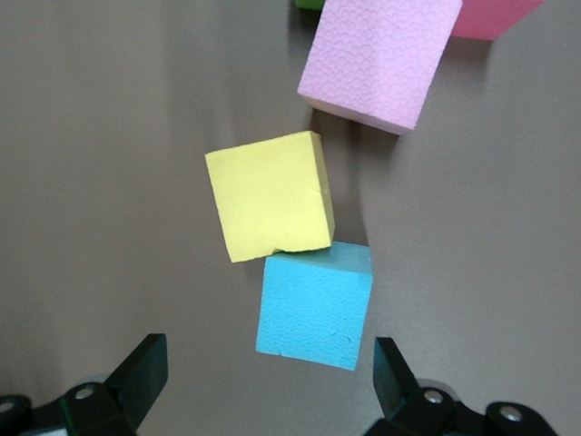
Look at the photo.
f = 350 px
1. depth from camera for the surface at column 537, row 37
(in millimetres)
206 millimetres
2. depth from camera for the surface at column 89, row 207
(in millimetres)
275 millimetres
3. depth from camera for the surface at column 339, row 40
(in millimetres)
166 millimetres
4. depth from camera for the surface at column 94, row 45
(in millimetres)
250 millimetres
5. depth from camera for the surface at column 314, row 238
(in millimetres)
190 millimetres
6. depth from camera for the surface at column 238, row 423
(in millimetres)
291 millimetres
